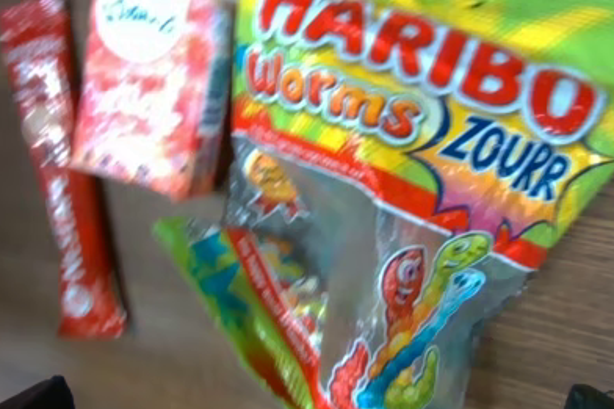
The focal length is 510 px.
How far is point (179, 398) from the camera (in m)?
0.244
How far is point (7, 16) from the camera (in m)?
0.228
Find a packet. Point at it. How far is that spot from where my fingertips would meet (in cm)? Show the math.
Where the fingertips would meet: at (315, 407), depth ≈ 9.5 cm
Packet: at (33, 24), depth ≈ 22.3 cm
Ahead = object depth − fingertip depth = 22.3 − 9.5 = 12.8 cm
Right of the fingertips ≈ -12.5 cm
Down from the fingertips ≈ -12.2 cm
Total distance = √(ahead² + right² + down²) = √(12.8² + (-12.5)² + (-12.2)²) = 21.7 cm
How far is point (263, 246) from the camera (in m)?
0.188
